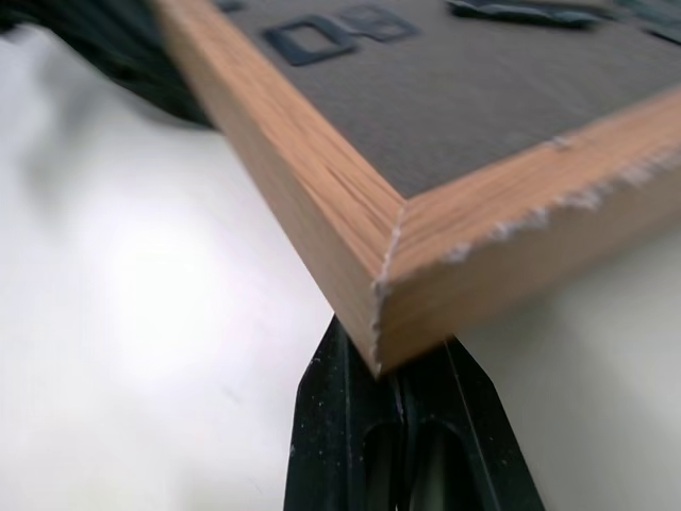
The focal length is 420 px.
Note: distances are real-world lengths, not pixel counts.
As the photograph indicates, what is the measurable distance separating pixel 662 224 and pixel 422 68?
0.067 meters

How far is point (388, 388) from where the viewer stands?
0.066 meters

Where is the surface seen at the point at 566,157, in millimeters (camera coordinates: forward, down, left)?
(67, -16, -37)

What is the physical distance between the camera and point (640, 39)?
0.120 m

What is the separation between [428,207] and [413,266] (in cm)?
1.1

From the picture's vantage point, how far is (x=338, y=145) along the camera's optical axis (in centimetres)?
7.2

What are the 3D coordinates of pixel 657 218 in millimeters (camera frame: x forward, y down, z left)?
(80, -7, -62)

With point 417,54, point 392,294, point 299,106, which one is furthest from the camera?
point 417,54

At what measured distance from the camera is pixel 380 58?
115 millimetres

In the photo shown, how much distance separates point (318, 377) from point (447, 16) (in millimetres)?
126

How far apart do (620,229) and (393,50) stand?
0.253 feet

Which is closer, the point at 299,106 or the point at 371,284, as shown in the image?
the point at 371,284

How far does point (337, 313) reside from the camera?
0.241 feet

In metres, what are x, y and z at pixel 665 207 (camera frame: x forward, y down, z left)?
(0.078, -0.009, -0.062)

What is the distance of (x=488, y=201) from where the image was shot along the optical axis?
0.199 ft

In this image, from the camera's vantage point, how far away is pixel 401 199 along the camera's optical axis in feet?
0.204

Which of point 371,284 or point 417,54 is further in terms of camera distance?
point 417,54

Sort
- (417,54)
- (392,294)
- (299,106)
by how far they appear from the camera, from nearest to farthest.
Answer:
(392,294)
(299,106)
(417,54)

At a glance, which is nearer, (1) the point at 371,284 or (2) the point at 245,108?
(1) the point at 371,284

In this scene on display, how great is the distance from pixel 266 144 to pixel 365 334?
0.039 meters

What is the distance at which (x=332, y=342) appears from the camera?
7.3 cm

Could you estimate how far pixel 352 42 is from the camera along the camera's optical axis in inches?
4.80
